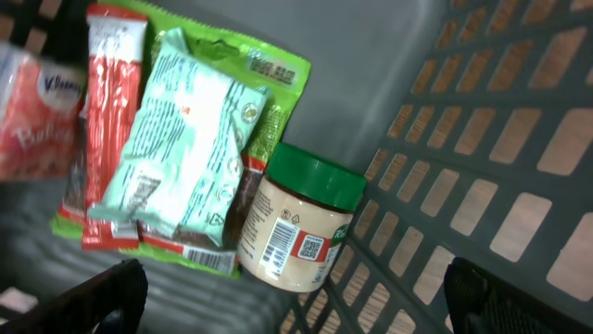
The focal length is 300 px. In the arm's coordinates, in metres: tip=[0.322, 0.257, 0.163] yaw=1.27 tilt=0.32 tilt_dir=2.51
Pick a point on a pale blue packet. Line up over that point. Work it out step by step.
Pale blue packet: at (171, 189)
Spot straight below the gripper: (280, 202)
Error right in the image ≈ -0.066 m
Error up in the image ≈ 0.006 m
Image right, in the arm's axes = (cos(yaw), sin(yaw)) = (cos(1.27), sin(1.27)) = (0.296, 0.955)
Image up, in the arm's axes = (-sin(yaw), cos(yaw)) = (-0.955, 0.296)
Move = error right · image right + error up · image up = -0.066 · (0.296, 0.955) + 0.006 · (-0.955, 0.296) = (-0.025, -0.061) m
Target = tip + move = (0.322, 0.257) + (-0.025, -0.061) = (0.297, 0.196) m
Distance to move = √((-0.025)² + (-0.061)²) = 0.066 m
Already lined up (within 0.02 m)? 0.066 ≥ 0.02, so no
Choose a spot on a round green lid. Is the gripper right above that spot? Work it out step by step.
Round green lid: at (308, 174)
Spot straight below the gripper: (280, 202)
Error right in the image ≈ 0.017 m
Error up in the image ≈ 0.017 m
Image right, in the arm's axes = (cos(yaw), sin(yaw)) = (cos(1.27), sin(1.27)) = (0.296, 0.955)
Image up, in the arm's axes = (-sin(yaw), cos(yaw)) = (-0.955, 0.296)
Move = error right · image right + error up · image up = 0.017 · (0.296, 0.955) + 0.017 · (-0.955, 0.296) = (-0.011, 0.021) m
Target = tip + move = (0.322, 0.257) + (-0.011, 0.021) = (0.311, 0.278) m
Distance to move = √((-0.011)² + 0.021²) = 0.024 m
Lined up (within 0.02 m)? 0.024 ≥ 0.02, so no
